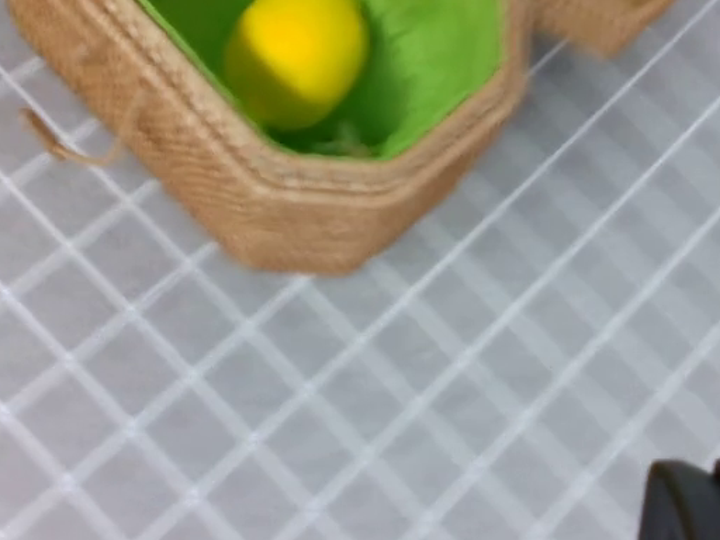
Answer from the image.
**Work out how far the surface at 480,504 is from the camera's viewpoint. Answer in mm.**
436 millimetres

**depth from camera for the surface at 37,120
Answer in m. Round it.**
0.40 metres

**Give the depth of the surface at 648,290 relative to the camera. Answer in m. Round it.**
0.50 metres

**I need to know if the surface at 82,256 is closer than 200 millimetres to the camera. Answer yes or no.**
no

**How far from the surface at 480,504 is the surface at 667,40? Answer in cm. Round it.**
33 centimetres

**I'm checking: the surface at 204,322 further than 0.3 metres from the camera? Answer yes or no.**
yes

